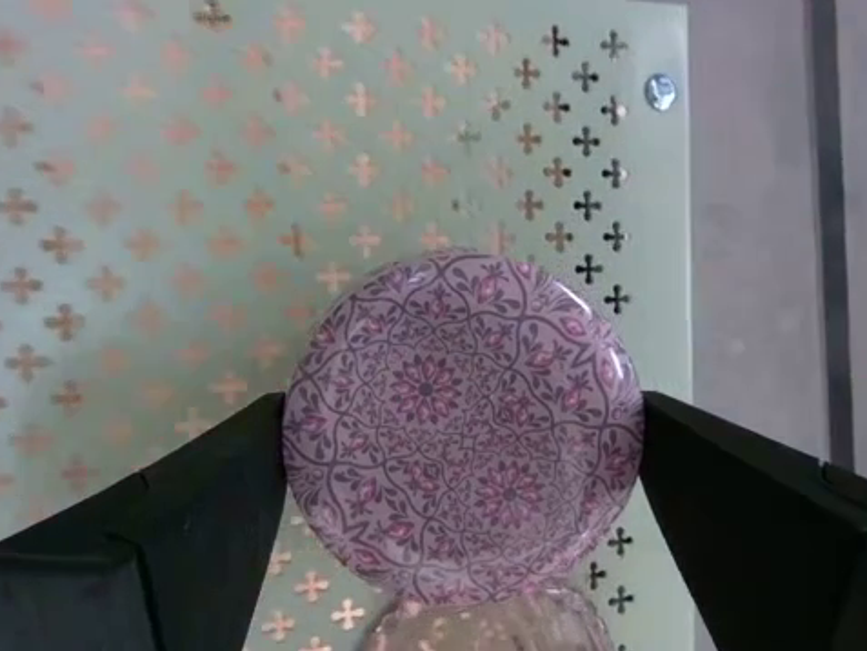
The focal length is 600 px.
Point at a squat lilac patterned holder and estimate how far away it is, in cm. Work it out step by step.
Pixel: (464, 410)
Edges: (322, 322), (599, 538)
Span in pixels = sqrt((599 - 322)^2 + (538 - 322)^2) = 351 px
Real span ≈ 5.9 cm
Depth = focal length * real span / span in pixels = 600 * 5.9 / 351 = 10.1 cm
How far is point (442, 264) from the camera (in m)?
0.096
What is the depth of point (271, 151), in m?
0.134
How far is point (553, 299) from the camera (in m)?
0.097
